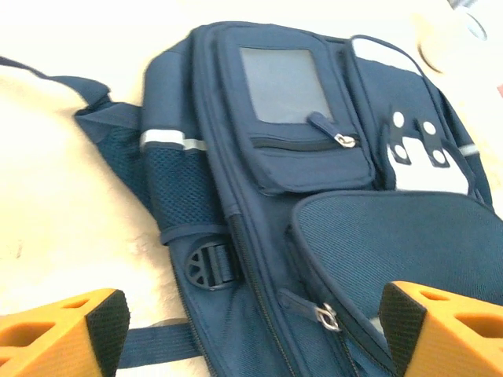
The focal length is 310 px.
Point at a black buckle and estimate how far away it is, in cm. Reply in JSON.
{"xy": [212, 266], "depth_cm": 20.7}
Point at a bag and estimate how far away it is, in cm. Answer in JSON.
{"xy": [308, 176], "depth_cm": 24.2}
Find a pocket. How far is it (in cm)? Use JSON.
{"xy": [301, 140], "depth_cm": 25.9}
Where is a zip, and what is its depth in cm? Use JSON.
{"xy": [320, 145], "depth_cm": 26.2}
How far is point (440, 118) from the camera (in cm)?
34.7
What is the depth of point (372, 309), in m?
0.19
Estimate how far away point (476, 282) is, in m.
0.25
